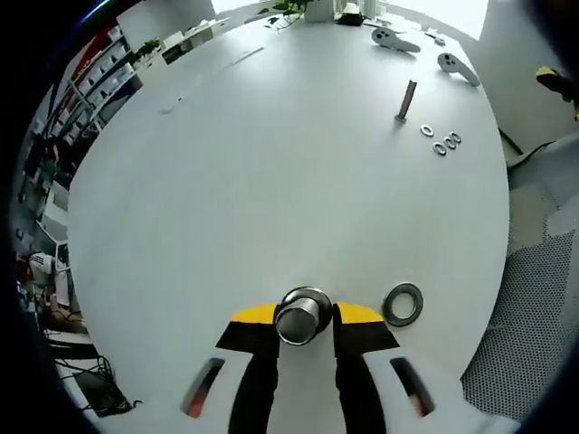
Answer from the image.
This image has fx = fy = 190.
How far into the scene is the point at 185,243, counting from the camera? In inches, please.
6.3
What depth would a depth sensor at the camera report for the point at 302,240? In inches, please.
6.0
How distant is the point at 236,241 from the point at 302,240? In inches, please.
2.2
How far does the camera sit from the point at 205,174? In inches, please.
7.4
